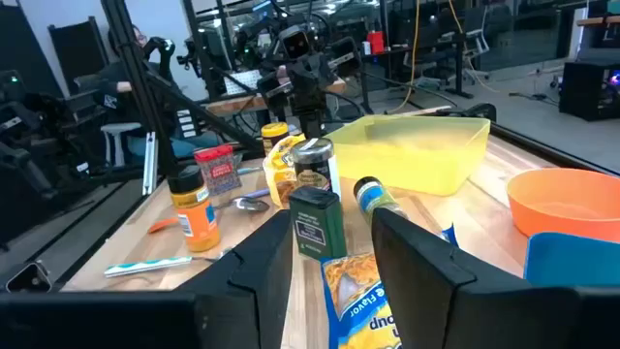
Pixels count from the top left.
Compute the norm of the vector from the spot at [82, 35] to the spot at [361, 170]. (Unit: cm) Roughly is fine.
390 centimetres
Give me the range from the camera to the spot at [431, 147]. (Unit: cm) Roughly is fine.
64 centimetres
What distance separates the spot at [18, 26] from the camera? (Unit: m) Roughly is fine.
2.89 metres
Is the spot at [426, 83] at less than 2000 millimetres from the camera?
no
